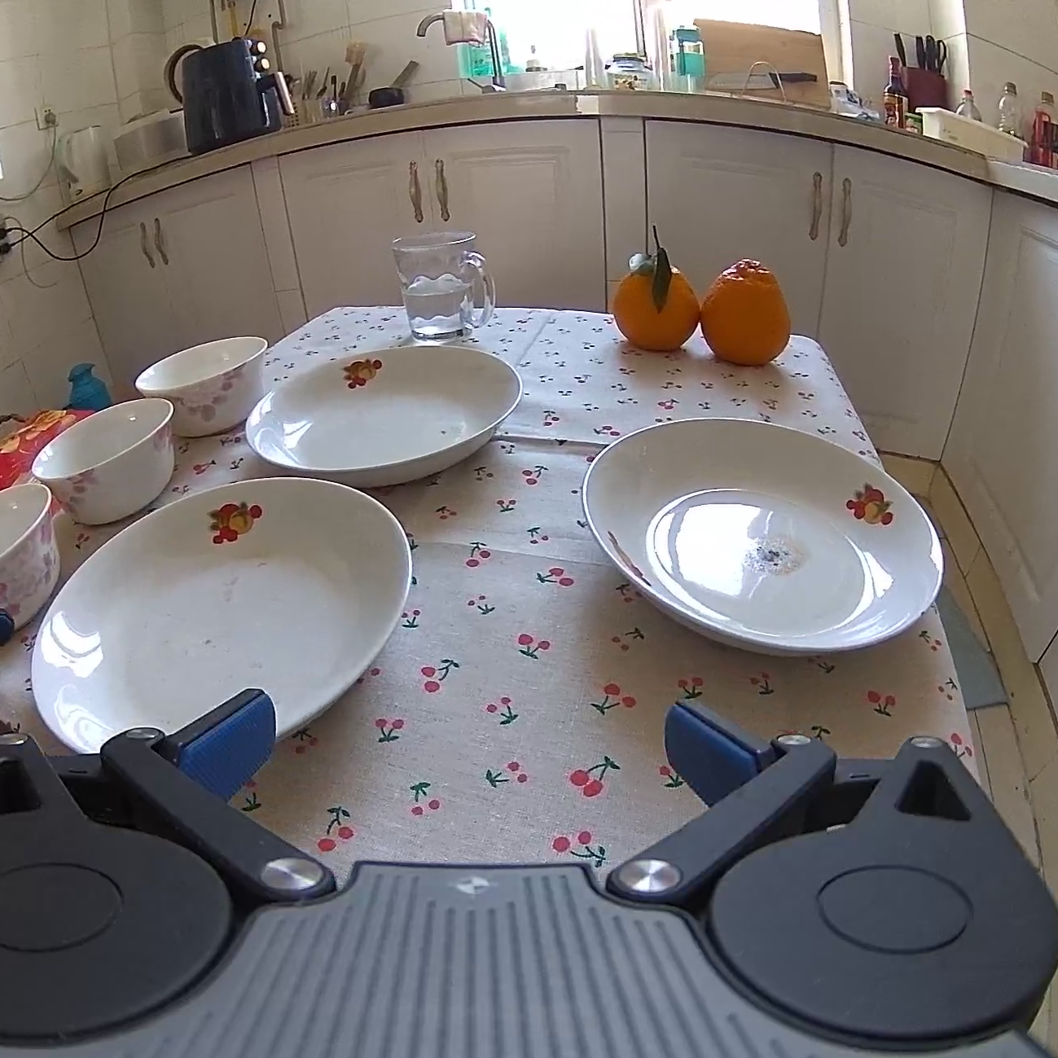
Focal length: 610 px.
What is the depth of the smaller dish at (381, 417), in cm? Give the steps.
Real size ≈ 17.8 cm
Edge pixels: (250, 446), (521, 387)
Size in pixels = sqrt((521 - 250)^2 + (446 - 387)^2) = 277 px
Depth = focal length * real size / size in pixels = 610 * 17.8 / 277 = 39.2 cm
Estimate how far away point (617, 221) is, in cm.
108.3
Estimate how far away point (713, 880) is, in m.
0.057
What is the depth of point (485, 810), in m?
0.195
